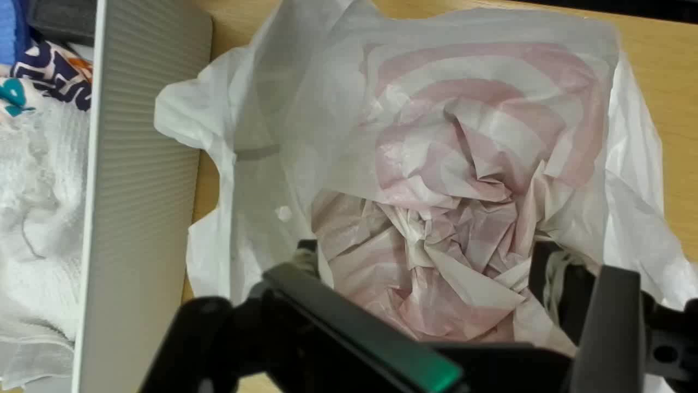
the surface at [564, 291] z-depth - 0.138 meters
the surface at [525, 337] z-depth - 0.342 meters
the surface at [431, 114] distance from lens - 0.361 meters
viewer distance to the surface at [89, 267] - 0.272 meters
